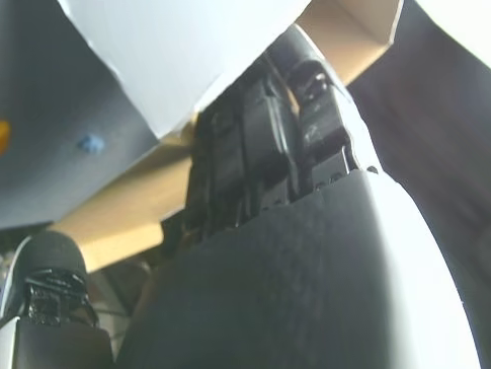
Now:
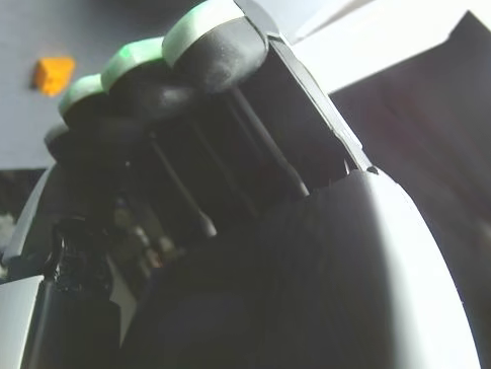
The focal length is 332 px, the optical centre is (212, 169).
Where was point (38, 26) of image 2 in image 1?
out of view
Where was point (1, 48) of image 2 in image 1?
out of view
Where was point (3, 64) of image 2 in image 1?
out of view
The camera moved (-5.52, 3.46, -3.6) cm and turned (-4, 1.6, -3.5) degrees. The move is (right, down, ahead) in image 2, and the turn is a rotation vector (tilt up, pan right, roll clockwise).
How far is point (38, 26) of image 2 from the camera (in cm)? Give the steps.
In image 1: out of view, so can't triangulate
Estimated depth ≈ 28.4 cm
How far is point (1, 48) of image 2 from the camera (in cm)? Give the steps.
In image 1: out of view, so can't triangulate
Estimated depth ≈ 28.2 cm
